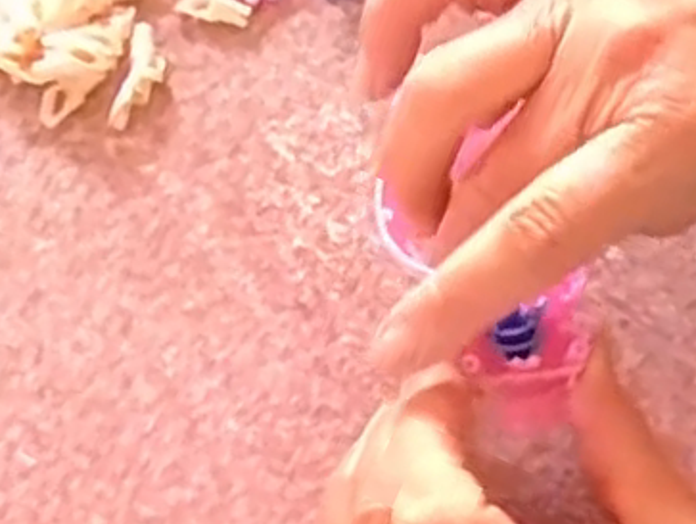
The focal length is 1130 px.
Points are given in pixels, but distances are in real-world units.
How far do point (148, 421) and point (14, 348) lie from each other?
0.156 feet

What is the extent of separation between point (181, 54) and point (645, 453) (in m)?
0.203

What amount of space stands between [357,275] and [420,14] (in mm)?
110

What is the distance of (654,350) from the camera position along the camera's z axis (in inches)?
13.08

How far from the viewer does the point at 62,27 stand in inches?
14.64

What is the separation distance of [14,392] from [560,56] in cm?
19.1

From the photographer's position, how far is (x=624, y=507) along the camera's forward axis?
0.894 ft

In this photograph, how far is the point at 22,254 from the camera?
1.174ft

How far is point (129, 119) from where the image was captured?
1.226 ft

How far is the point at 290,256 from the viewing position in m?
0.351

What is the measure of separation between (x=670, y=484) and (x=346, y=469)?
0.267 feet

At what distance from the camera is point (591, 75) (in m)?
0.241

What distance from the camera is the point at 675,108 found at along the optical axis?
229mm

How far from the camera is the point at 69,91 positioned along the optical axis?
0.374 metres

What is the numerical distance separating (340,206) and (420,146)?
0.357 feet

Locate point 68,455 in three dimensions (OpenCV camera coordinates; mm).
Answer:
(-79, 55, 331)

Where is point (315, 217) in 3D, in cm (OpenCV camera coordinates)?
(-1.0, -1.4, 35.7)

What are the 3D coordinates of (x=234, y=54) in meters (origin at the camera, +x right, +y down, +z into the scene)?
(-0.037, -0.069, 0.381)
